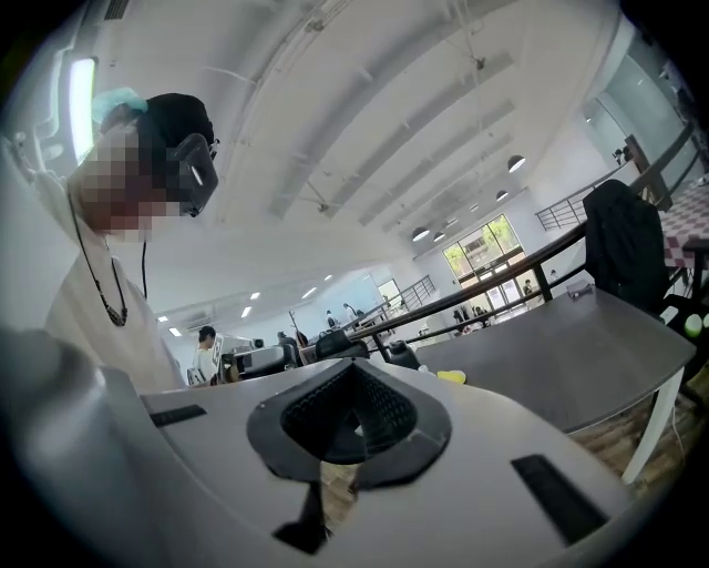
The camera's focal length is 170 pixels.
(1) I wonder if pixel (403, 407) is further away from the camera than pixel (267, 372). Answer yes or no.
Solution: No.
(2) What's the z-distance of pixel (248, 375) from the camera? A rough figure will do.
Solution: 217 millimeters.
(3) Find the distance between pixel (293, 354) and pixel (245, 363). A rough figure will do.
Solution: 81 millimeters.
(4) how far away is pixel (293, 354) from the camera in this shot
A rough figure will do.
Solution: 233 millimeters.
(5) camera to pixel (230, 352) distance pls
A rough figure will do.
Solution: 240 millimeters.
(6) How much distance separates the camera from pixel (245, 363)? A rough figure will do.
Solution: 220 millimeters.
